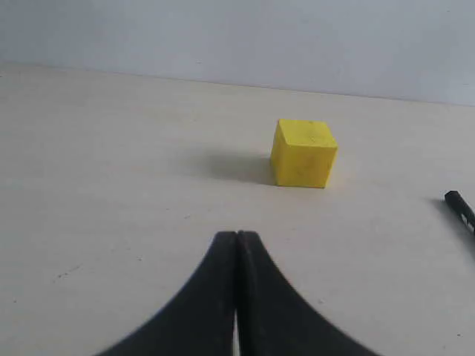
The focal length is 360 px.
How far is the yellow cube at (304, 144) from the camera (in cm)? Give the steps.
True size ≈ 7.9 cm
Endpoints: (302, 187), (306, 120)
Size in pixels = sqrt((306 - 302)^2 + (187 - 120)^2) = 67 px
Depth = focal length * true size / size in pixels = 360 * 7.9 / 67 = 42.4 cm
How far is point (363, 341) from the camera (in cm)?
28.0
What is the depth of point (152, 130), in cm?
50.4
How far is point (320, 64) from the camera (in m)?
0.629
